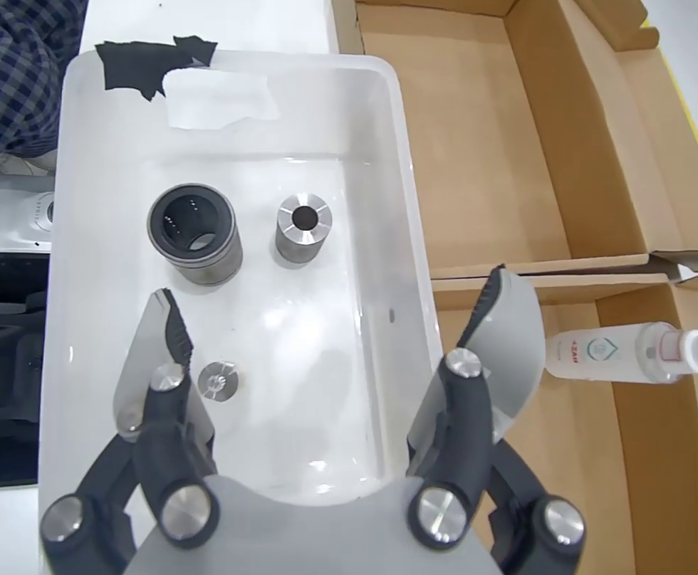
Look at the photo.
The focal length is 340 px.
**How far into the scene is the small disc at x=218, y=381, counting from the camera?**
Approximately 20.3 cm

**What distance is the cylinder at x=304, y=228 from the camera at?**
Approximately 24.6 cm

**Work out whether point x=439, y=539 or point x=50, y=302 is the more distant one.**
Point x=50, y=302

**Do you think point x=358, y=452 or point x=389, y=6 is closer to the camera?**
Point x=358, y=452

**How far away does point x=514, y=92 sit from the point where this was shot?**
Approximately 36.2 cm

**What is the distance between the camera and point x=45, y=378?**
Approximately 14.4 cm

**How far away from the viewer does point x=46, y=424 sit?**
Approximately 14.0 cm

